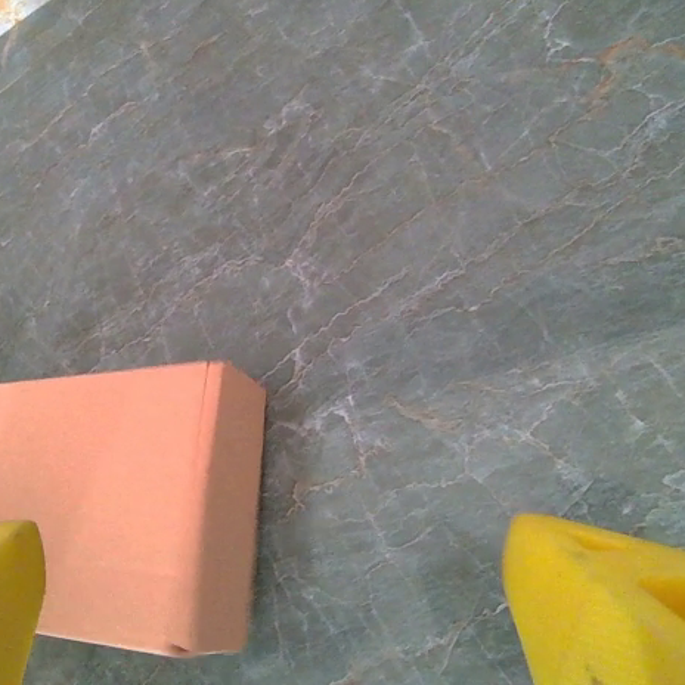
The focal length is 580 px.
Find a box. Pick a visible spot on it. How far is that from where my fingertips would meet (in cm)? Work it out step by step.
Where the fingertips would meet: at (271, 543), depth: about 9.3 cm
Box: at (133, 464), depth: about 21.8 cm
Forward = object depth - fingertip depth = 21.8 - 9.3 = 12.5 cm
Right of the fingertips: about -5.1 cm
Down from the fingertips: about 1.7 cm
Straight-line distance = sqrt(forward^2 + right^2 + down^2) = sqrt(12.5^2 + (-5.1)^2 + 1.7^2) = 13.6 cm
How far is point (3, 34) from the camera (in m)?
0.460
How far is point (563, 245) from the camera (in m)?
0.215
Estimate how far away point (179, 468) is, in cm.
20.8
